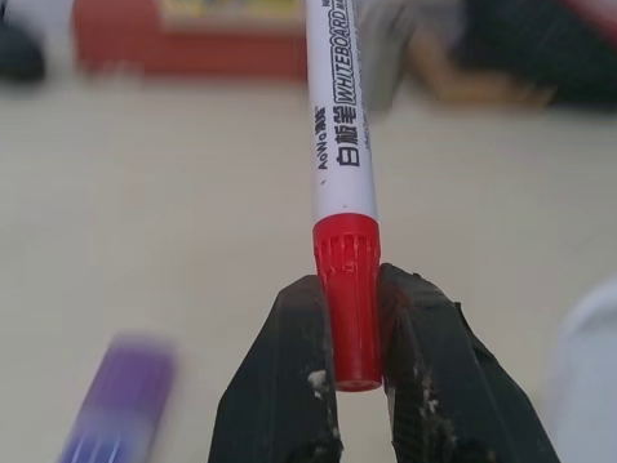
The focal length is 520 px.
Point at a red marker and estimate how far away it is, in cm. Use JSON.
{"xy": [345, 232], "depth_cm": 10.0}
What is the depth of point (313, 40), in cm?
13.0
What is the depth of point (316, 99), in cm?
12.1
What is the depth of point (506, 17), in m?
0.421
